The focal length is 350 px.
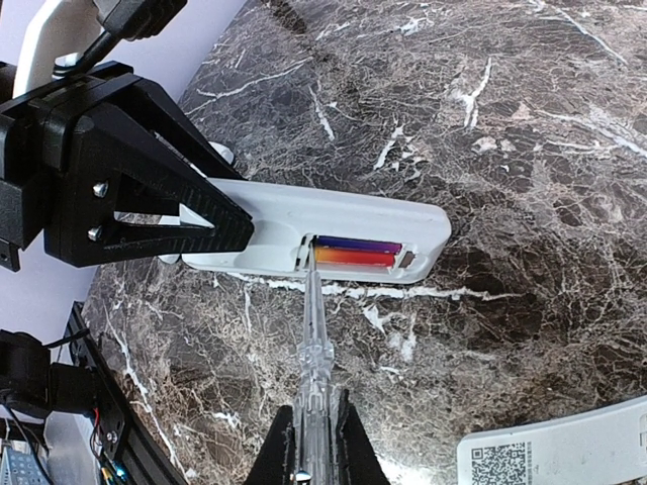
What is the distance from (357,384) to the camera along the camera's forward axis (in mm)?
193

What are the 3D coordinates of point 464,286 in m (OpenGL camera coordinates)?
(0.083, -0.024, -0.179)

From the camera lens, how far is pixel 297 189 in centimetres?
15.0

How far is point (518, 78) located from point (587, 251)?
132mm

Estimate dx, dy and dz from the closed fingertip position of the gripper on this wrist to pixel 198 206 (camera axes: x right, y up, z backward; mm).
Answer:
(-44, 66, -32)

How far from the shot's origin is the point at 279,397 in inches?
8.66

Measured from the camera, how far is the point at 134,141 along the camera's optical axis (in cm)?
10.4

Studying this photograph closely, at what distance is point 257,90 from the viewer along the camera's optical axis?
37.5 cm

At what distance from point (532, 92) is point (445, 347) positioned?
17.7 cm

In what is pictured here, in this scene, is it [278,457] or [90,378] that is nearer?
[278,457]

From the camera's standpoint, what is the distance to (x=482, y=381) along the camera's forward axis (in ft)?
0.51

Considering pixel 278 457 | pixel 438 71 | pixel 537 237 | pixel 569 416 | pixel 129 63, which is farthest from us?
pixel 129 63

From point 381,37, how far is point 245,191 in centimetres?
24.8

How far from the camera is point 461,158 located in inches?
8.07

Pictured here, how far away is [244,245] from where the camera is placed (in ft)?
0.46

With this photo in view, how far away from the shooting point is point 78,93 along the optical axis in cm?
9.8

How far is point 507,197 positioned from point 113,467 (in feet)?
1.50

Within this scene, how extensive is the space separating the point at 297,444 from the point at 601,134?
22.6cm

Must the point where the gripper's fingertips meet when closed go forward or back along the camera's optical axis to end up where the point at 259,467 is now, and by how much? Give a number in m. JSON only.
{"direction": "back", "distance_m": 0.032}

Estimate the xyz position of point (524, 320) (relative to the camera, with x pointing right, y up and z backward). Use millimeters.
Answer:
(109, -40, -153)

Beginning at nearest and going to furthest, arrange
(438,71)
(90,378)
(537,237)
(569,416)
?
1. (569,416)
2. (537,237)
3. (438,71)
4. (90,378)

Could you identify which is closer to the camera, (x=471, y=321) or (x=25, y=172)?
(x=25, y=172)

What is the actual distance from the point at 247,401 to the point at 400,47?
1.047ft

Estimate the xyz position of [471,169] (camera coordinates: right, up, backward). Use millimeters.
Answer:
(99, 46, -199)

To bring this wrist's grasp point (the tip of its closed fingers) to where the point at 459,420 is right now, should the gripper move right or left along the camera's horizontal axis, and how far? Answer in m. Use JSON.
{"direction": "right", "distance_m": 0.076}

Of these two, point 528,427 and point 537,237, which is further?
point 537,237

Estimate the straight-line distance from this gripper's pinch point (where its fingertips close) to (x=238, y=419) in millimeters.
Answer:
170
